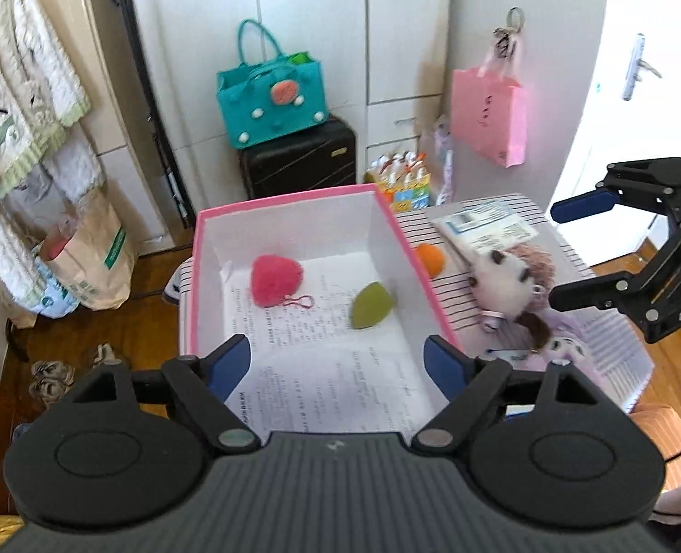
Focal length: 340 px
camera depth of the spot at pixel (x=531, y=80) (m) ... 0.756
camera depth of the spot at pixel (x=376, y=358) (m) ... 0.353
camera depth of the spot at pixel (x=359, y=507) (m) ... 0.042
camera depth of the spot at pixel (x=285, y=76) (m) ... 0.773
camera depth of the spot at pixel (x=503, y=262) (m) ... 0.350
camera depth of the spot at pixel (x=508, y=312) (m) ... 0.353
